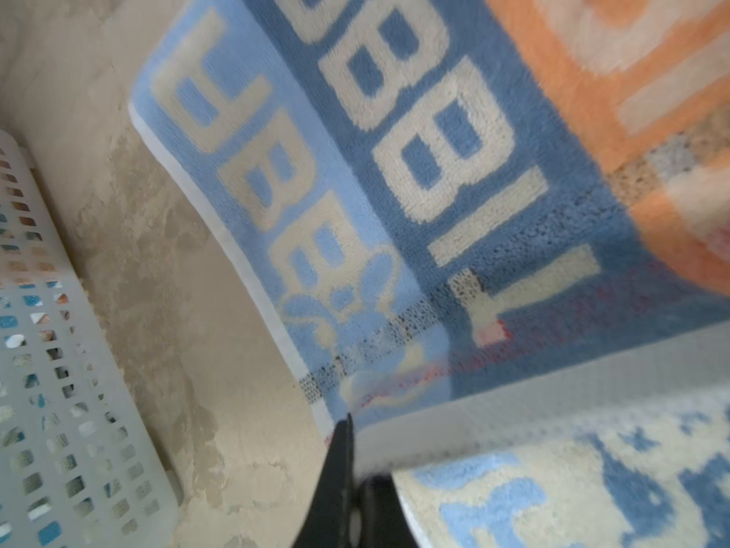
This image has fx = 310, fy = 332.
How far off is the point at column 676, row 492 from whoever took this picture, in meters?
0.098

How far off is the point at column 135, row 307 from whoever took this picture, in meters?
0.187

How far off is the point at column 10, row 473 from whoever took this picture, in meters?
0.127

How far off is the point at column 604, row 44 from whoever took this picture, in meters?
0.086

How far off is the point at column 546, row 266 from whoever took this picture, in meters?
0.099

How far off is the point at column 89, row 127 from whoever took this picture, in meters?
0.184

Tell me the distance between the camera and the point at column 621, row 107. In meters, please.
0.087

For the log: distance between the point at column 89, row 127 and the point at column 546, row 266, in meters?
0.259

